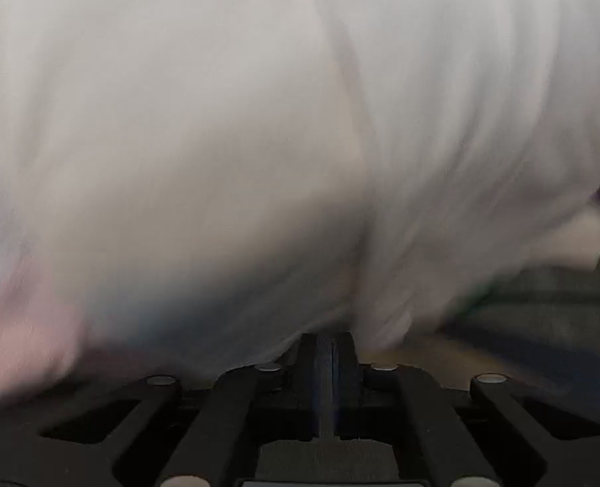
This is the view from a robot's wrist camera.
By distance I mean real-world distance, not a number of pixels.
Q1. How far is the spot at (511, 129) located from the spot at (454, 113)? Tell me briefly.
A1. Somewhere around 23 millimetres.

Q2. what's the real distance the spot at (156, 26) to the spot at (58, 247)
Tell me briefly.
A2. About 46 millimetres apart.

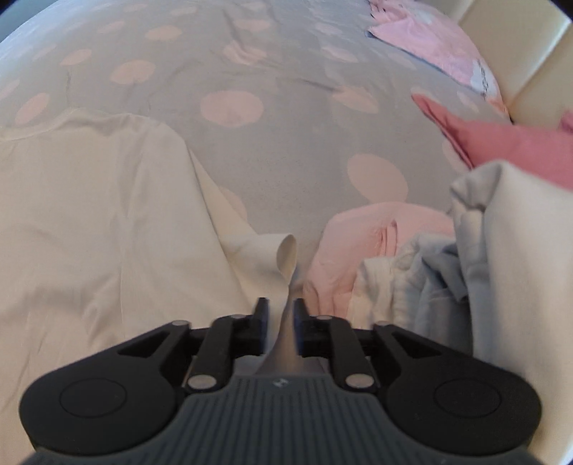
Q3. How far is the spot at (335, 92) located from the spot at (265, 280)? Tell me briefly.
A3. Somewhere around 291 millimetres.

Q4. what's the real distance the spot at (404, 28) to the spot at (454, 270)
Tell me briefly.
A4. About 722 millimetres apart.

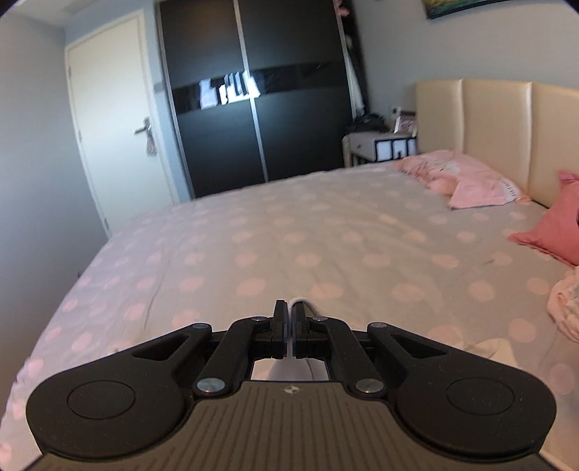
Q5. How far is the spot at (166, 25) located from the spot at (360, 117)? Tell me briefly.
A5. Somewhere around 1943 millimetres.

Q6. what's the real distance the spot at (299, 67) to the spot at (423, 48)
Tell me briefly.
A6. About 1109 millimetres apart.

